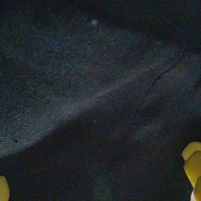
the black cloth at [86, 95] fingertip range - 5.1 centimeters
